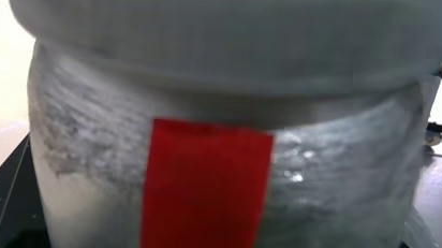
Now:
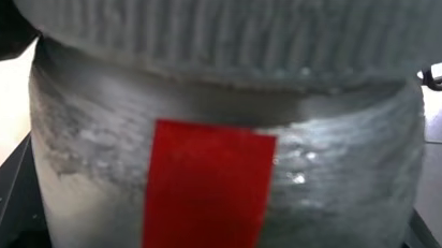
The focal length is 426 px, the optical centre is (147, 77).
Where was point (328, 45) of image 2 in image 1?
moved
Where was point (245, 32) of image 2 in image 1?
moved
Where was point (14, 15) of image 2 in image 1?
moved
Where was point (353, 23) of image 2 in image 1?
moved
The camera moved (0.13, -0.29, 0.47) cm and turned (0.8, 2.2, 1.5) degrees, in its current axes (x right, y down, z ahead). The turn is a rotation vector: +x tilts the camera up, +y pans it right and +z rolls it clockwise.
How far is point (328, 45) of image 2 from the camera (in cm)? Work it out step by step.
In image 1: it moved, so can't triangulate
Depth ≈ 5.0 cm
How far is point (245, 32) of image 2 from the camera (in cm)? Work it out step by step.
In image 1: it moved, so can't triangulate
Depth ≈ 4.9 cm
